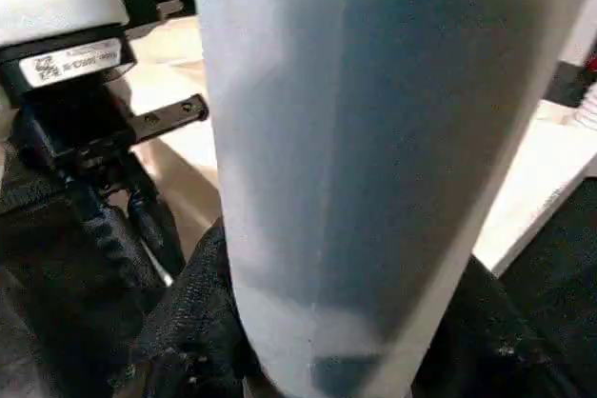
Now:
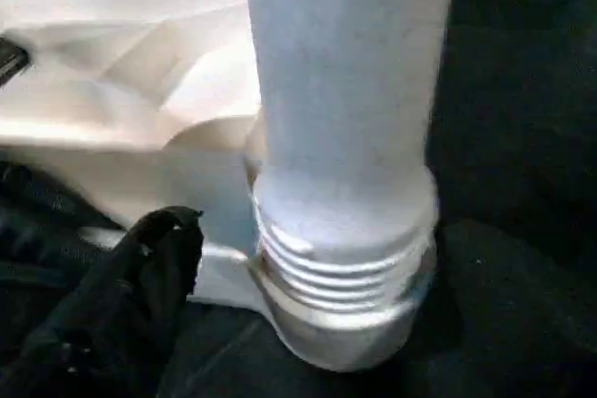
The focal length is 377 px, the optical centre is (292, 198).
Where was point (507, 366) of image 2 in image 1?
out of view
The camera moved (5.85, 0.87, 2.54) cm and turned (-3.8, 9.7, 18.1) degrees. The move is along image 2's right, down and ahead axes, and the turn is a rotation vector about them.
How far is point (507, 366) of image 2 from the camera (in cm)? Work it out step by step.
Match in image 1: out of view, so can't triangulate
Depth by eye: about 13.2 cm
